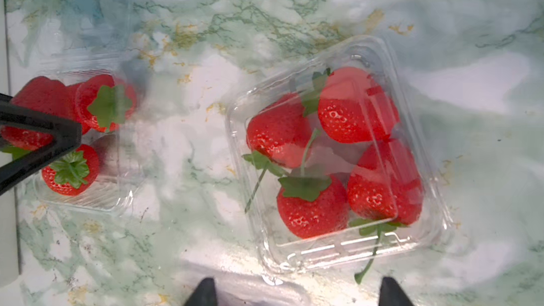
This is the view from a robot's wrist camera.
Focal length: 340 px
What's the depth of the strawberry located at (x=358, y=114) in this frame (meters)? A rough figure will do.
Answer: Around 0.17 meters.
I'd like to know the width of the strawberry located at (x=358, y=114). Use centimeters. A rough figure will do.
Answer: Around 4 centimeters.
